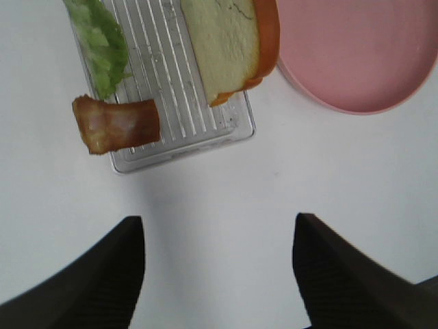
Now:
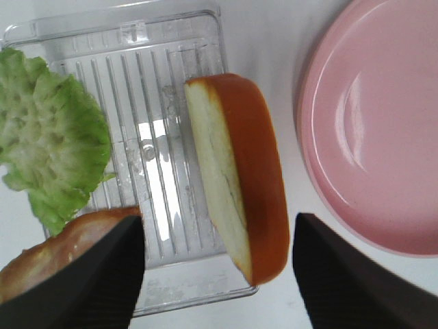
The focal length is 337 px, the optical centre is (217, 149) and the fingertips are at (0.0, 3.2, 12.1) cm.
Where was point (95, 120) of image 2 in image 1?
[114, 29]
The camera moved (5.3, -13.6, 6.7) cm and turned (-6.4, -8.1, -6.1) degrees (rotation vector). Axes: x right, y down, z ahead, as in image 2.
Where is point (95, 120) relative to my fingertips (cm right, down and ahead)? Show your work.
Match in image 1: (114, 29)
Lens distortion: small
With the camera's turn undone = (114, 29) rotated by (6.4, 8.1, 6.1) degrees = (176, -19)
Disparity in y = -19 - 120 = -139 px
Pixels from centre = -19 - 149 = -168 px
Depth = (focal length × move down - pixels from centre × move ahead) / disparity = (337 × (-13.6) - (-168) × 6.7) / (-139) = (-4583.2 - (-1125.6)) / (-139) = -3457.6 / (-139) = 24.9 cm
Right of the camera = (x - centre x) × depth / focal length = (95 - 217) × 24.9 / 337 = -9.0 cm
Down from the camera = (y - centre y) × depth / focal length = (120 - 149) × 24.9 / 337 = -2.1 cm
Offset = (right, down, depth) - fingertips = (-9.0, -2.1, 24.9) - (0.0, 3.2, 12.1) = (-9.0, -5.3, 12.8) cm
Between the fingers? no
